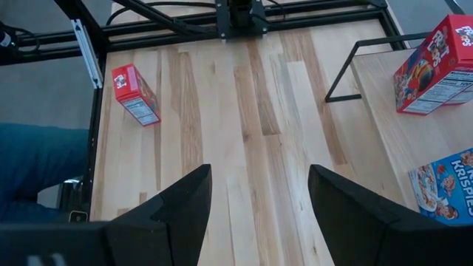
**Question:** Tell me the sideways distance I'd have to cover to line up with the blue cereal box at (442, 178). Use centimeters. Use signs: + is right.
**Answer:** +22.5

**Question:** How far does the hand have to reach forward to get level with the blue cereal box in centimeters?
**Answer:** 14.3

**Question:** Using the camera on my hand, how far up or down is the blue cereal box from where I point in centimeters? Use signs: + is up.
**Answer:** -8.8

